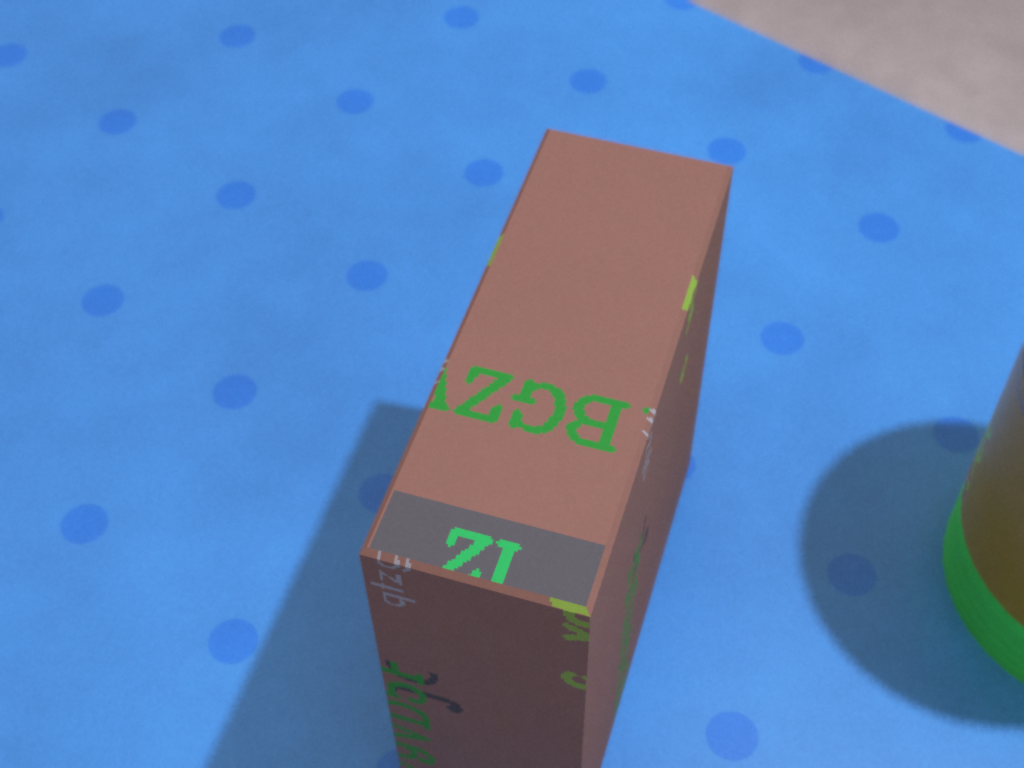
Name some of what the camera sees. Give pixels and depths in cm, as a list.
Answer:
- box (549, 463): 18.3 cm

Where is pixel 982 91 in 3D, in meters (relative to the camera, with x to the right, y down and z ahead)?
(0.483, -0.300, 1.469)

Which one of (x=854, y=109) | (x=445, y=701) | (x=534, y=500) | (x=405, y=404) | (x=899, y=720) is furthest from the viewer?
(x=854, y=109)

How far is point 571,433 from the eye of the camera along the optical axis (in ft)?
0.61

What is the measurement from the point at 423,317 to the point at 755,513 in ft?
0.27

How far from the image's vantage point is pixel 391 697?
8.18 inches

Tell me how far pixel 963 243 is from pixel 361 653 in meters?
0.16

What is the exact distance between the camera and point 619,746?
246 millimetres

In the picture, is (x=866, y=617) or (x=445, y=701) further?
(x=866, y=617)

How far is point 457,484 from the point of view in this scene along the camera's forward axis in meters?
0.18

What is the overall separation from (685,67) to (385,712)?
0.598 ft

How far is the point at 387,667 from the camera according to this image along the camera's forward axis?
0.656 feet

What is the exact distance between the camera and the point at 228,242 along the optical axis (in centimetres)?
31.9

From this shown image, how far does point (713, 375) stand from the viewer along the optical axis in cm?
29.4

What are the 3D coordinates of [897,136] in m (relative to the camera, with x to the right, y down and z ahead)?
(0.091, -0.058, 0.337)

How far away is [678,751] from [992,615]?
5.9cm

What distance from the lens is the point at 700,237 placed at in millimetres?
207

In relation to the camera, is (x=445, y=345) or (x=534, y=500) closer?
(x=534, y=500)
